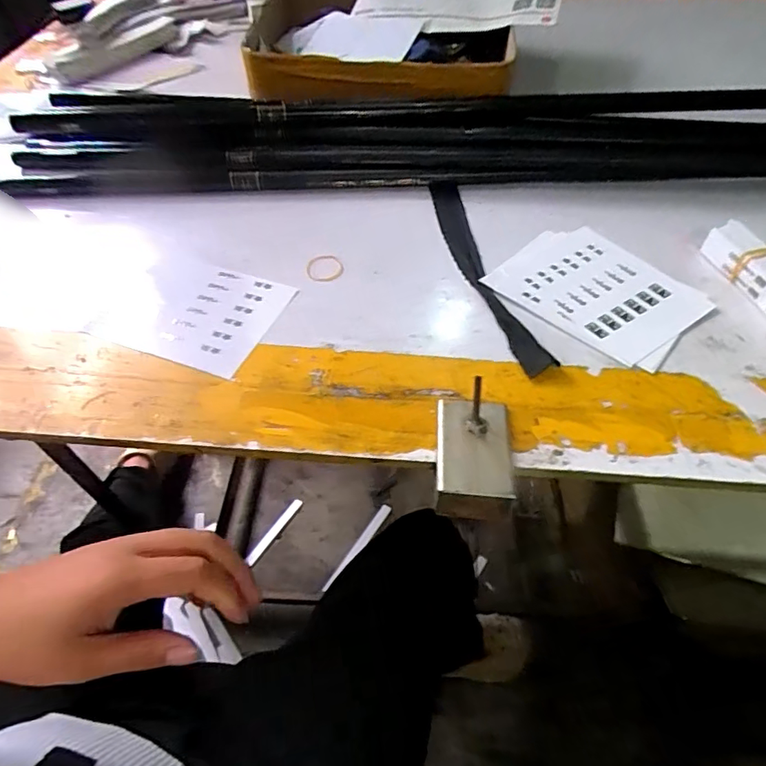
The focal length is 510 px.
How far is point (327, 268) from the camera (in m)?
0.541
